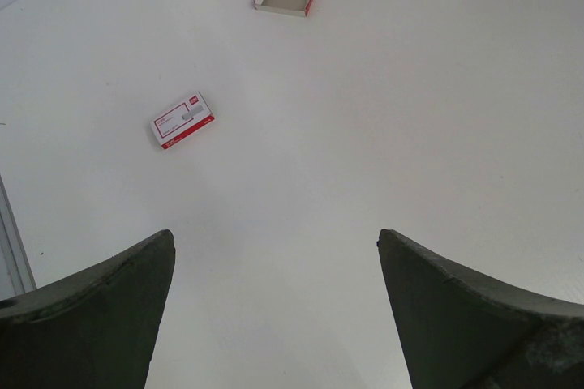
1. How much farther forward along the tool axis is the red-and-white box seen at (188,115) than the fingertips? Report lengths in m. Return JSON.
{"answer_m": 0.243}
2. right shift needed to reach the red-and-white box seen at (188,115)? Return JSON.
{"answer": false}
